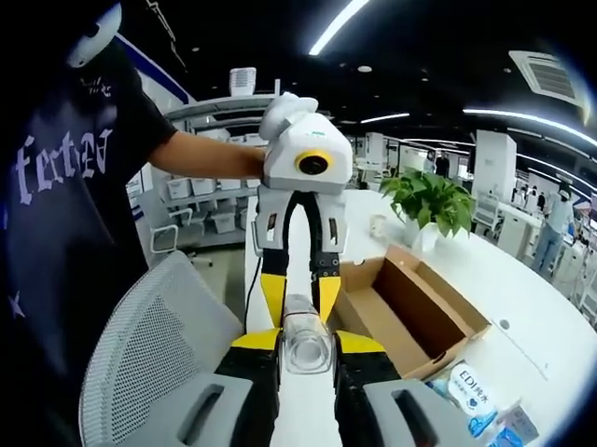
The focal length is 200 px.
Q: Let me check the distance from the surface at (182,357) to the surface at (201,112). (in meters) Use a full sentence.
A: In the real scene, the surface at (182,357) and the surface at (201,112) are separated by 2.579 meters, point to point.
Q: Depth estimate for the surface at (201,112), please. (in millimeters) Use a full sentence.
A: From the viewpoint of this photo, the surface at (201,112) is 1749 millimeters away.
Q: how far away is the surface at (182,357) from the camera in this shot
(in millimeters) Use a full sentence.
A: The distance from the camera to the surface at (182,357) is 185 millimeters.
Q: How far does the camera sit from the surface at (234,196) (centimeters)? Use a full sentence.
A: The surface at (234,196) has a depth from the camera of 209.1 centimeters.
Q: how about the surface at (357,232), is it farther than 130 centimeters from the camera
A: no
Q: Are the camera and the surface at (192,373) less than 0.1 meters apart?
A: no
